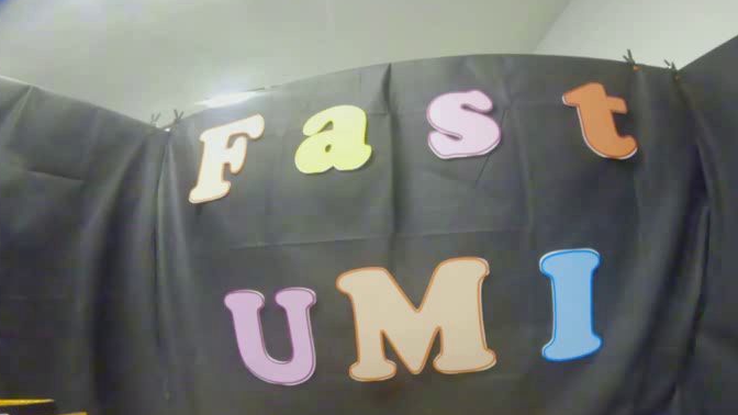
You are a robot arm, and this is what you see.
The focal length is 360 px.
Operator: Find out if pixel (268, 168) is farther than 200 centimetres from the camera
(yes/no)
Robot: no
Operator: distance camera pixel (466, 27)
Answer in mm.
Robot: 2216 millimetres
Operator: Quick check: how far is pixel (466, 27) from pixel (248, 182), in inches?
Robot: 83.5 inches
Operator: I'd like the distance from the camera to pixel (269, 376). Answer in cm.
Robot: 85.1 centimetres
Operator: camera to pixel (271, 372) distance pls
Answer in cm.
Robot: 85.2 centimetres
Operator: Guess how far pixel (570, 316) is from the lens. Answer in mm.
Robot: 728 millimetres
